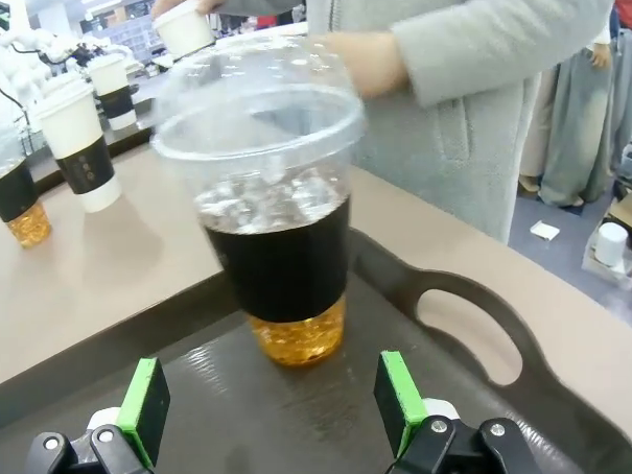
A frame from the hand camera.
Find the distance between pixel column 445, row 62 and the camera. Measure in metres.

0.296 m.

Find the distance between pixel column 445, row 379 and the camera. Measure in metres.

0.205 m.

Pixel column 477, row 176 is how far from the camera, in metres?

0.430 m.

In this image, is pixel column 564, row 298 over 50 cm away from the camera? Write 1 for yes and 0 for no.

0

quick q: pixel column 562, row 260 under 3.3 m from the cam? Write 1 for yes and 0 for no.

1

